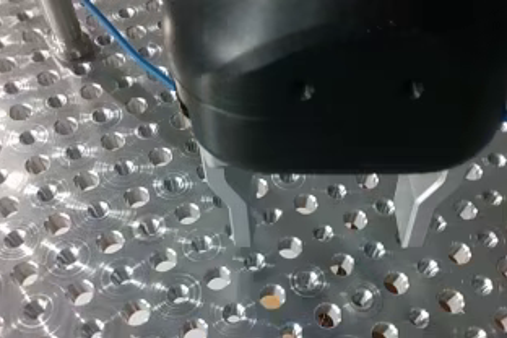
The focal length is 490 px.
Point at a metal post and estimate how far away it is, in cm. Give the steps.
Position in the image: (69, 41)
Edges: (51, 33), (77, 21)
Apparent size = sqrt((77 - 51)**2 + (33 - 21)**2) = 29 px
True size ~ 1.2 cm
Depth = focal length * true size / apparent size = 490 * 1.2 / 29 = 20.3 cm
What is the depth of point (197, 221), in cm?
18.2
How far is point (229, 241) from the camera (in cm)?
18.0
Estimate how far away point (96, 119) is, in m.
0.202
